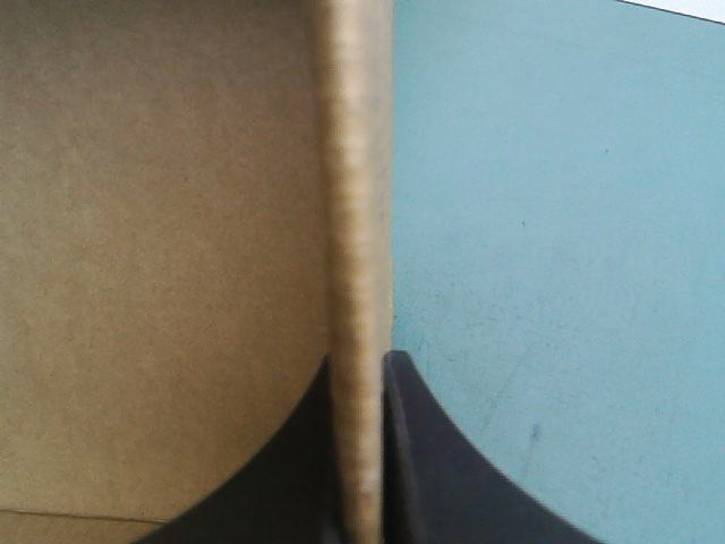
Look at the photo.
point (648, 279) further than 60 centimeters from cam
no
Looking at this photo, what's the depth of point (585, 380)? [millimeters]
380 millimeters
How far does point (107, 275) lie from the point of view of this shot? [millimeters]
178 millimeters
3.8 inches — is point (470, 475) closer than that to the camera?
yes
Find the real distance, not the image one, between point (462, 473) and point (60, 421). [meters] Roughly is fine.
0.16 meters
